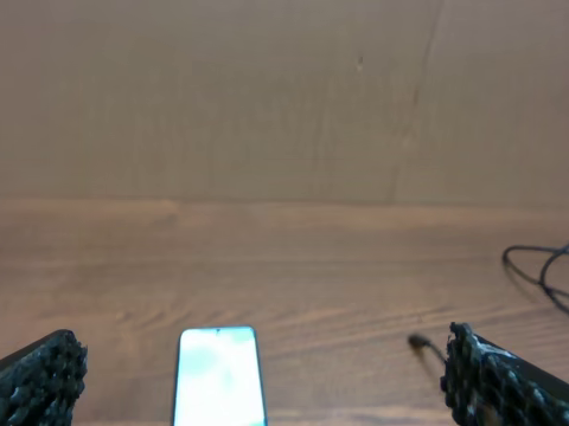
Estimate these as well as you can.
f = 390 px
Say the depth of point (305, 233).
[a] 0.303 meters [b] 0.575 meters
b

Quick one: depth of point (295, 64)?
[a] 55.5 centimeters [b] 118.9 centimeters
a

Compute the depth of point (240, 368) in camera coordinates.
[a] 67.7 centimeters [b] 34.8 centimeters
b

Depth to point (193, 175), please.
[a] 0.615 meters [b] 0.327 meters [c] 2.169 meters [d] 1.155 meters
a

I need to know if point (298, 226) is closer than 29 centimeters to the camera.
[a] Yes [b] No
b

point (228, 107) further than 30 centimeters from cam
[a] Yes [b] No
a

